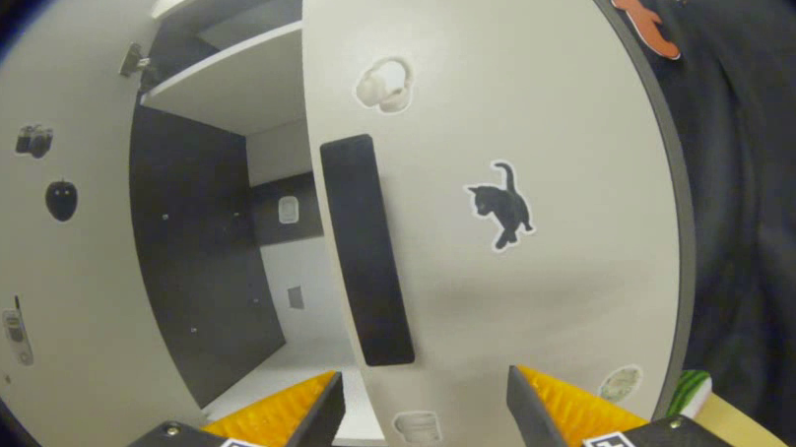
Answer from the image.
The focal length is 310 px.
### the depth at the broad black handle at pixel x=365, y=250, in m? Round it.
Looks like 0.17 m.

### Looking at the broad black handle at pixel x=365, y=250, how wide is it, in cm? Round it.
About 3 cm, judging by the image.

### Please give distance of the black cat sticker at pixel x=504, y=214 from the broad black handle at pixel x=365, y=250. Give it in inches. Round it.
~4 in

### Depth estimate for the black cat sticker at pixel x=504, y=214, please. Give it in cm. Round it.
The camera is 19 cm from the black cat sticker at pixel x=504, y=214.

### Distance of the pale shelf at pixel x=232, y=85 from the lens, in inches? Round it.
Approximately 11 in.

